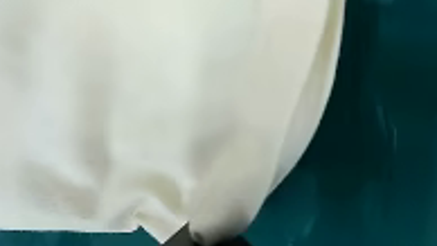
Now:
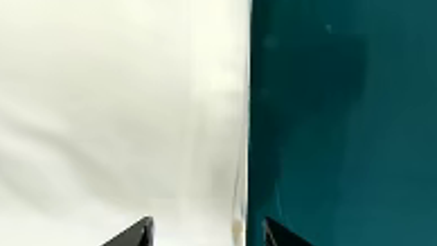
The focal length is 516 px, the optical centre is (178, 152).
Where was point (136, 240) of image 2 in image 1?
on the gripper
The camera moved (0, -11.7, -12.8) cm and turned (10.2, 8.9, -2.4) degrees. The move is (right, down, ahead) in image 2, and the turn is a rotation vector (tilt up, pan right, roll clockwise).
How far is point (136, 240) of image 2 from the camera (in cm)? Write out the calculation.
Match in image 1: it moves with the camera, so can't triangulate
Depth ≈ 14.6 cm
